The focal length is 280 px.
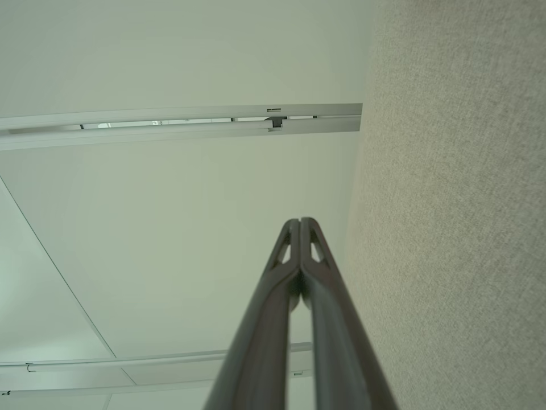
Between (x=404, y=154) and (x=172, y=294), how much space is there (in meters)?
0.87

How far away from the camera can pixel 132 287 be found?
2.916ft

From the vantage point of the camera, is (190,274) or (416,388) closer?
(416,388)

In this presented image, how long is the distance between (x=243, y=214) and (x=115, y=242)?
14.30 inches

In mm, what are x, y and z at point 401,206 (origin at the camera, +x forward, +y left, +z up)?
(253, -119, -2)

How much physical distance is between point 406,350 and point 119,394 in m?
1.37

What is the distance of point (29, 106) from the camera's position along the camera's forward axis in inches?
24.27

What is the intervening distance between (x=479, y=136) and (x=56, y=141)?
795mm

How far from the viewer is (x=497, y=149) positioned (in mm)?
143

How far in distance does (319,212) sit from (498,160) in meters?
0.66

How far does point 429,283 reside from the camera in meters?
0.22

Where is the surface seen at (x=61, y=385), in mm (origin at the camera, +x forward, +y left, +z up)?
(1132, 857, -728)

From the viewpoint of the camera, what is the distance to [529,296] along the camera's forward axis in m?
0.13

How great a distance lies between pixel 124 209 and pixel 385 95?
0.70m

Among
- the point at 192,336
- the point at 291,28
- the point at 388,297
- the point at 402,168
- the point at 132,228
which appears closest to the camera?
the point at 402,168

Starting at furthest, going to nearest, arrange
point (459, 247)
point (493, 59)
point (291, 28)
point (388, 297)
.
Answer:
point (291, 28), point (388, 297), point (459, 247), point (493, 59)

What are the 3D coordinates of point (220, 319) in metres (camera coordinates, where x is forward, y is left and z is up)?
(0.996, 0.184, -0.403)

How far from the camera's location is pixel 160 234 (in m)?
0.80

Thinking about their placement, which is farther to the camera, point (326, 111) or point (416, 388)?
point (326, 111)

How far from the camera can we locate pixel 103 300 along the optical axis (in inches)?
35.61

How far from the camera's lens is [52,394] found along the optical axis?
116.6 cm

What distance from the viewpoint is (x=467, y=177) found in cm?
16.7

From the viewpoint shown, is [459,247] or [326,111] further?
[326,111]
